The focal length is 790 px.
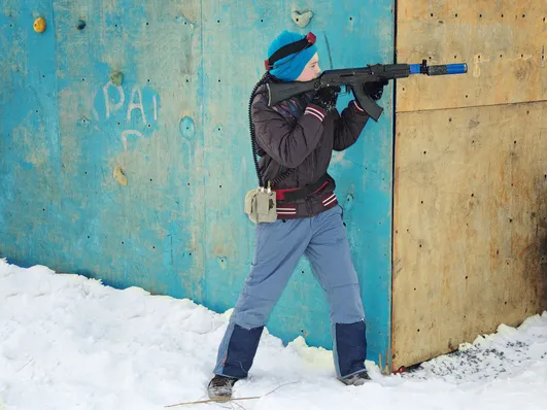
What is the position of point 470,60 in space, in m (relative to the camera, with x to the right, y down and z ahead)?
(1.05, -0.77, 4.18)

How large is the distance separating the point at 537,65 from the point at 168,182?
235 centimetres

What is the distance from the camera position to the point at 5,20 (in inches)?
226

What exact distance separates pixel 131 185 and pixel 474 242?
7.40 feet

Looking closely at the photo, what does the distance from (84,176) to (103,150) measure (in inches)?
10.8

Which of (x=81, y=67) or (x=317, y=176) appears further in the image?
(x=81, y=67)

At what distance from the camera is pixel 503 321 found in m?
4.73

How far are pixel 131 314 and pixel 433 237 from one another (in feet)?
6.56

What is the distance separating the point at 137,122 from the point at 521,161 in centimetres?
242

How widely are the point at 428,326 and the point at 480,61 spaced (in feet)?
4.80

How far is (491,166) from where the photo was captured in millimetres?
4440

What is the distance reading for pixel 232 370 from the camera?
13.0 feet

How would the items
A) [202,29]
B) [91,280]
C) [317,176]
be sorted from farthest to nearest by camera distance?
[91,280]
[202,29]
[317,176]

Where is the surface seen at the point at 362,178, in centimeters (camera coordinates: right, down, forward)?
(46, -14, 409)

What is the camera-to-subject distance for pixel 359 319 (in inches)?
155

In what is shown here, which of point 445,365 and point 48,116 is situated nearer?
point 445,365

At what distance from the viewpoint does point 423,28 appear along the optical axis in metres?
3.92

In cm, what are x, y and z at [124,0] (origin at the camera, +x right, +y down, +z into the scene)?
(-96, -131, 506)

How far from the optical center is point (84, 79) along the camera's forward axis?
5.37 meters

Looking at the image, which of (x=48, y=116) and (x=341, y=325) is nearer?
(x=341, y=325)

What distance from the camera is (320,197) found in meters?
3.89

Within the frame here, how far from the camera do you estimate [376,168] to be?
4028mm

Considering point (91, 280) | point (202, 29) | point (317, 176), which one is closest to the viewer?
point (317, 176)
